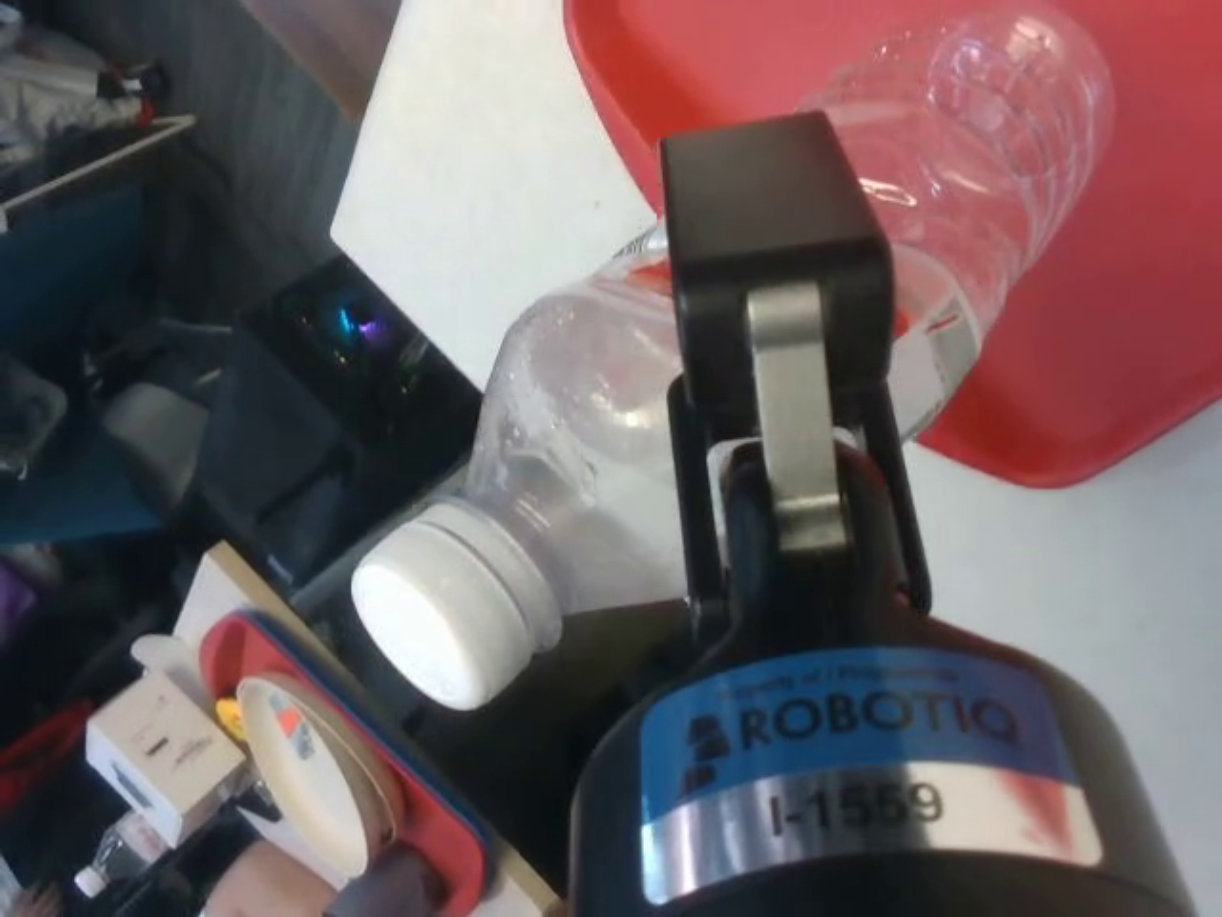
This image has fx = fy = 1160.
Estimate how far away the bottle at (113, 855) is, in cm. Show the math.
Real span ≈ 5.8 cm
Edge pixels: (101, 840), (131, 877)
Span in the image = √((131 - 101)² + (877 - 840)²) = 48 px
Distance = focal length × real span / span in the image = 1160 × 5.8 / 48 = 140.2 cm
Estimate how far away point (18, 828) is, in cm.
237.4
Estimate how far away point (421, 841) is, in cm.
120.0
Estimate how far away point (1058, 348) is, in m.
0.40
